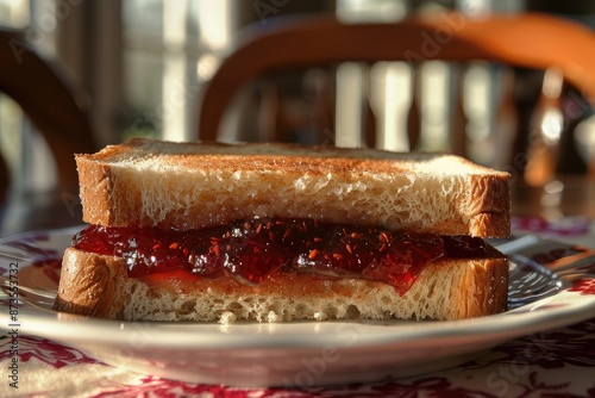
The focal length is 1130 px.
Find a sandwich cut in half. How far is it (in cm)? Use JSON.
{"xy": [283, 235], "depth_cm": 30.0}
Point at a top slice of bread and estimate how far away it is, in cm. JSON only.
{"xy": [290, 188], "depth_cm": 30.4}
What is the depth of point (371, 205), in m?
0.307
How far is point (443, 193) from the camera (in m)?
0.308
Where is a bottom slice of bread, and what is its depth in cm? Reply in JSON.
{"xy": [280, 294], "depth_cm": 29.6}
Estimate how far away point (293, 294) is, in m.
0.296
